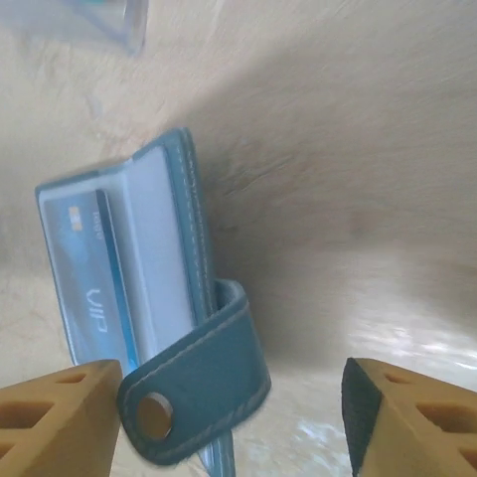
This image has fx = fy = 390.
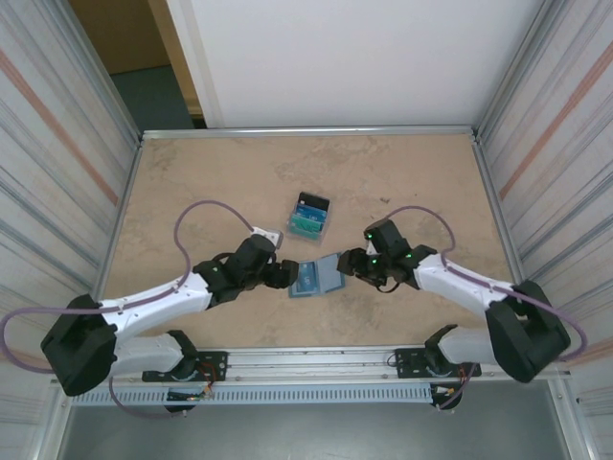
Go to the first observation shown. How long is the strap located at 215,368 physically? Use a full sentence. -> Taking its longest dimension, the strap located at 215,368 measures about 3.8 centimeters.
